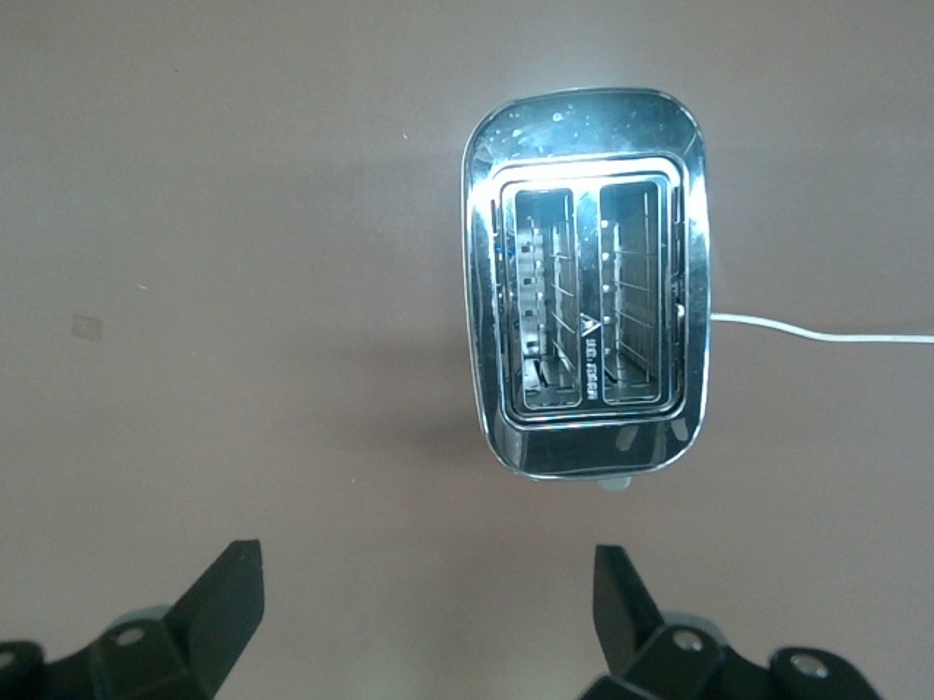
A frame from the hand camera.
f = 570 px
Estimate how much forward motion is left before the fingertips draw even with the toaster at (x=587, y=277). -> 20.8 centimeters
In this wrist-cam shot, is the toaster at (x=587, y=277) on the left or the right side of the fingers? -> Right
